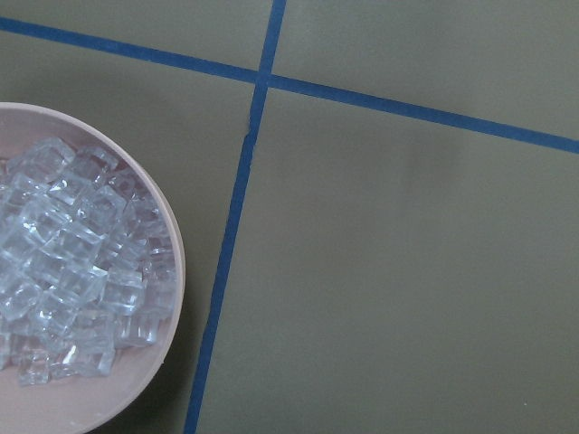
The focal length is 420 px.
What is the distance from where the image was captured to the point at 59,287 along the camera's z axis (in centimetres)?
28.4

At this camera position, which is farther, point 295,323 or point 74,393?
point 295,323

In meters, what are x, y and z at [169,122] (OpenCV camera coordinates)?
(-0.096, -0.074, 0.331)

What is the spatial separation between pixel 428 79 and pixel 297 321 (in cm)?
21.9

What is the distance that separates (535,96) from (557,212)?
0.308ft

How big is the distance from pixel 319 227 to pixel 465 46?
0.596ft

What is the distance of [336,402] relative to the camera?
0.344m

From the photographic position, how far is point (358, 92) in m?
0.329

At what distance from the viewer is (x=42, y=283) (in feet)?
0.928

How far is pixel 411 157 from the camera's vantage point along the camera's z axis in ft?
1.089

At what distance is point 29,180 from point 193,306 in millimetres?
149

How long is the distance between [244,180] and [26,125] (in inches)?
5.92

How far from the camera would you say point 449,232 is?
33.6 cm

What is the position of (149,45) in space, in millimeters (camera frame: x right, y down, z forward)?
(-110, -133, 327)

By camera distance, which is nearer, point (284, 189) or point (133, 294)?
point (133, 294)

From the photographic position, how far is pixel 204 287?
338 mm

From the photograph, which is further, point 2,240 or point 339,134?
point 339,134

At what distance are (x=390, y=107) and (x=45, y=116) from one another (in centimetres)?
23.9

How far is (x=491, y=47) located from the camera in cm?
32.7

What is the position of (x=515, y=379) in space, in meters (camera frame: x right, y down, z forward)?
(0.185, 0.135, 0.343)

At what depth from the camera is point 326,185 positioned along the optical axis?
0.334 metres
